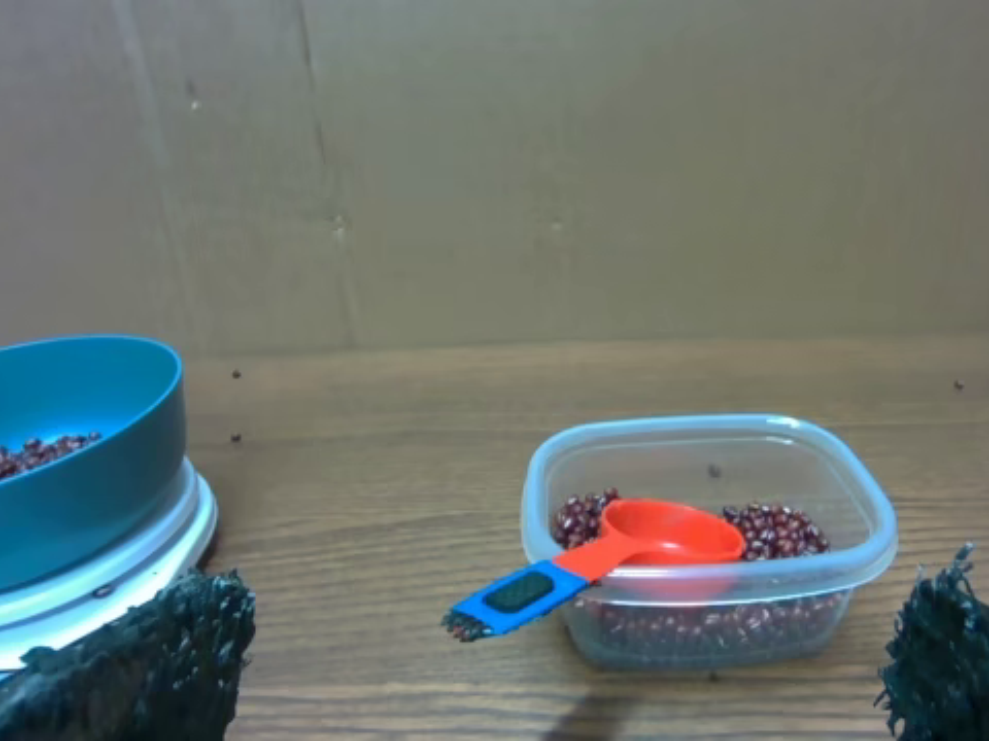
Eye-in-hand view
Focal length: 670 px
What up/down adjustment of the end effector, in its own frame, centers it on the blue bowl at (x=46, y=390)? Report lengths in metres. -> The up/down offset of the blue bowl at (x=46, y=390) from the tool axis, in the gripper frame, is 0.102 metres down.
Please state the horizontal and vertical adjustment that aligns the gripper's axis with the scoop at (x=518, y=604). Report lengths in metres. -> The in-plane displacement from the gripper axis to the scoop at (x=518, y=604) amounts to 0.020 metres to the left and 0.088 metres down.
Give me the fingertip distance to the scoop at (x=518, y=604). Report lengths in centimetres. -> Right now, the scoop at (x=518, y=604) is 12.9 centimetres from the gripper tips.
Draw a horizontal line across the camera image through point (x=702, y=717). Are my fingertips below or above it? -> In the camera image, the fingertips are above point (x=702, y=717).
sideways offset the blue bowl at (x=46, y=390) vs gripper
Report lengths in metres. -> Centering the tool tip on the blue bowl at (x=46, y=390) calls for a sideways translation of 0.315 metres to the left.
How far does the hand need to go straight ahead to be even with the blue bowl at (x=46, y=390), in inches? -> Measured along the approach axis, the fingertips are short of the blue bowl at (x=46, y=390) by 10.8 inches.
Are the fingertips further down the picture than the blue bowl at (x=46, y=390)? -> Yes.
